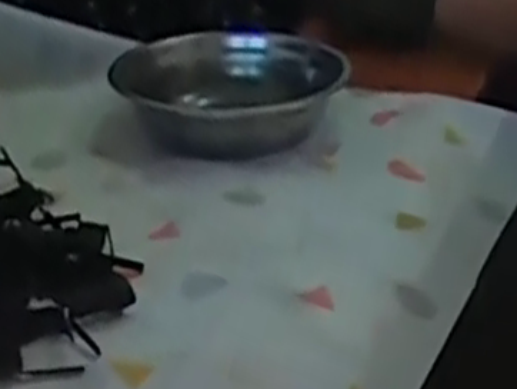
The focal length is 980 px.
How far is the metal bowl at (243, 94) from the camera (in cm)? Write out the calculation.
Endpoints: (107, 73), (350, 72)
Real size: about 22.3 cm
Size in the image = sqrt((350 - 107)^2 + (73 - 72)^2) = 243 px
Depth = focal length * real size / size in the image = 980 * 22.3 / 243 = 89.9 cm
